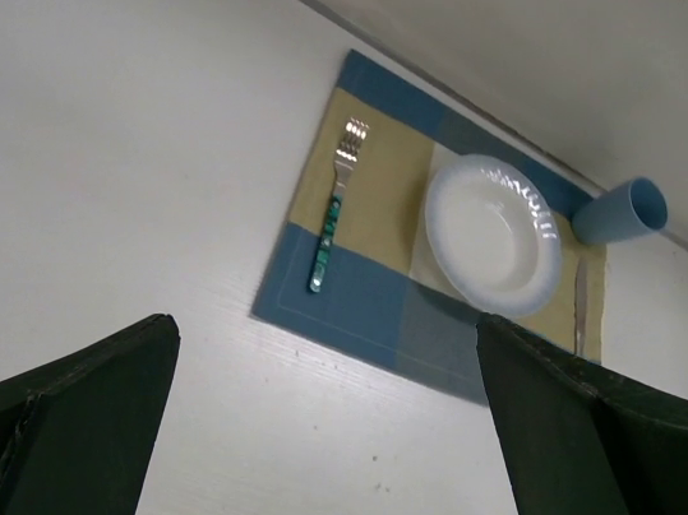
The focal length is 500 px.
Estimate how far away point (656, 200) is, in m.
0.67
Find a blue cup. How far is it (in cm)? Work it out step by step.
Location: (623, 212)
Opposite edges: (611, 190), (627, 239)
Size in pixels = √((627 − 611)² + (239 − 190)²) = 52 px
Actual size ≈ 6.8 cm
Depth = focal length × actual size / size in pixels = 500 × 6.8 / 52 = 65.4 cm
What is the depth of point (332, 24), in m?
0.64
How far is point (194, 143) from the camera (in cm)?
51.1
